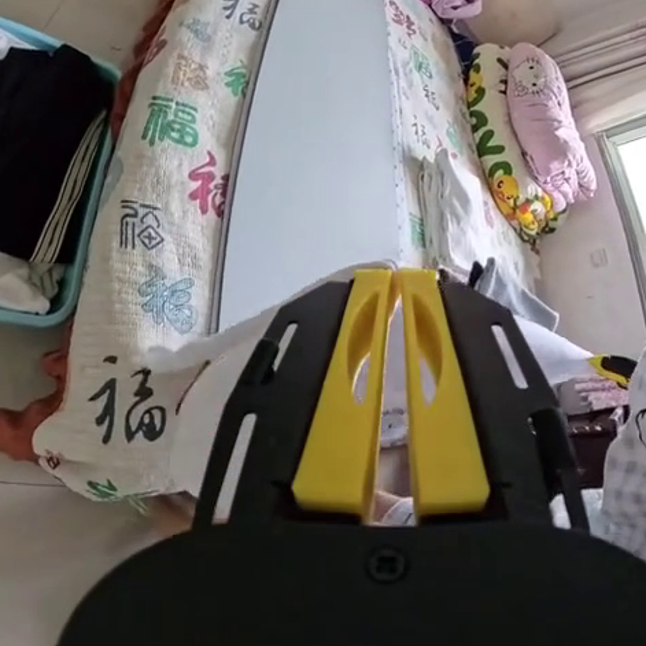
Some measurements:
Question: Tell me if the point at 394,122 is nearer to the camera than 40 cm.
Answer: No.

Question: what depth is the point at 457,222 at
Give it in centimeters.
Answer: Roughly 86.1 cm.

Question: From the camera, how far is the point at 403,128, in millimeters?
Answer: Roughly 882 mm.

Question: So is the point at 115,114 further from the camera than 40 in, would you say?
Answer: No.

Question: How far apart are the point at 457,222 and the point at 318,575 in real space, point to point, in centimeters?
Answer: Roughly 91.4 cm.

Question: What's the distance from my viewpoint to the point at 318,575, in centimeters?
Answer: Roughly 5.1 cm.

